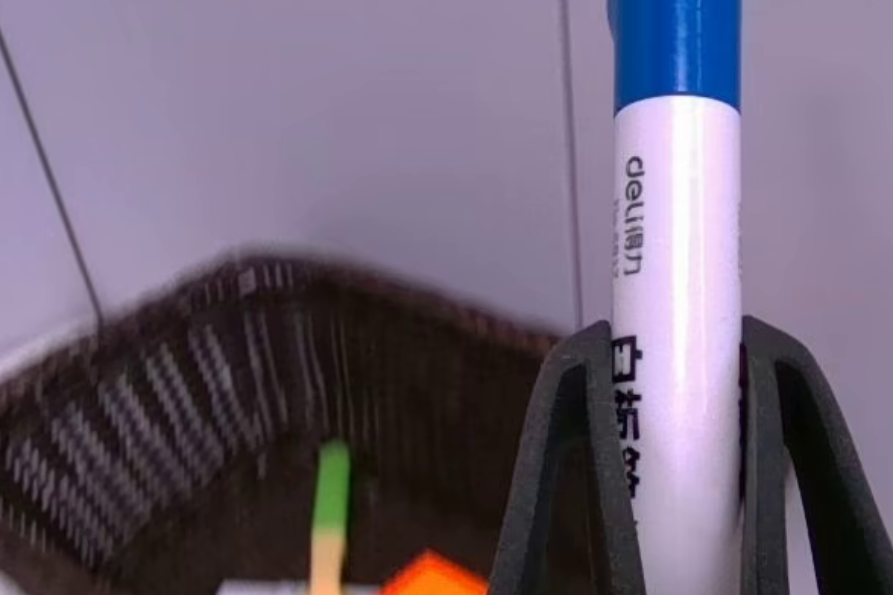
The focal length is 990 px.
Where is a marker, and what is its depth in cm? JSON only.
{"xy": [684, 475], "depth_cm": 11.6}
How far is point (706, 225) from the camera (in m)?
0.119
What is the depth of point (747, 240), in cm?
33.0
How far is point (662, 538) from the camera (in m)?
0.116
